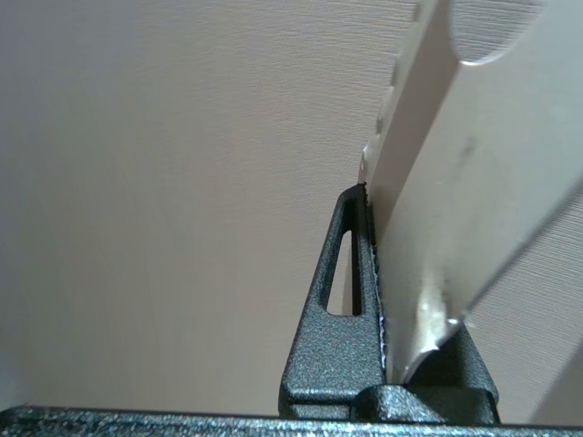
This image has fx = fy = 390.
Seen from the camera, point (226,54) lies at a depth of 163 mm.
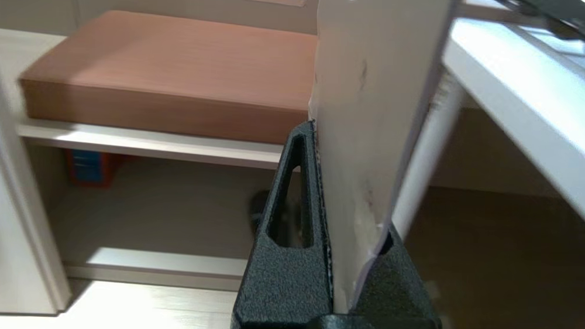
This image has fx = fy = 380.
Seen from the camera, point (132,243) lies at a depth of 939 mm.
